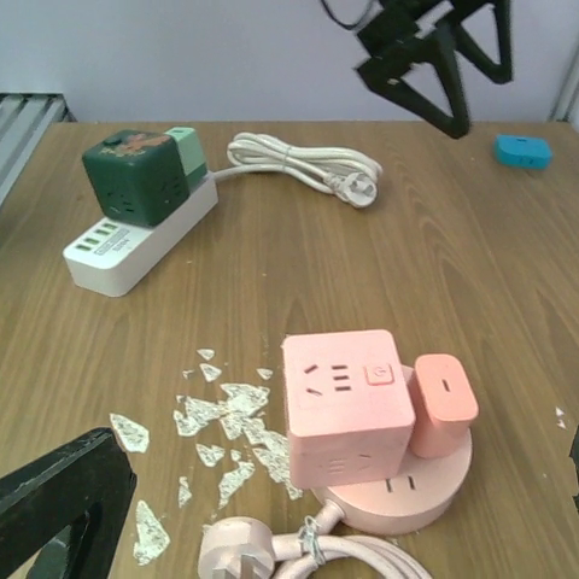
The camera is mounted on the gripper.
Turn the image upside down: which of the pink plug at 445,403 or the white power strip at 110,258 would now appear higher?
the pink plug
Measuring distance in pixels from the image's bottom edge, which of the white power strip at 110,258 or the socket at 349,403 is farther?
the white power strip
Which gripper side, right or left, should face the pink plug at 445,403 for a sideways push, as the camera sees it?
right
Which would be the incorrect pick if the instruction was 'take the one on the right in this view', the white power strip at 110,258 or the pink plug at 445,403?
the white power strip
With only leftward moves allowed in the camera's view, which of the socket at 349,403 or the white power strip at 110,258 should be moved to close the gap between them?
the socket
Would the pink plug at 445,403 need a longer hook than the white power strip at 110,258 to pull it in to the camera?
no
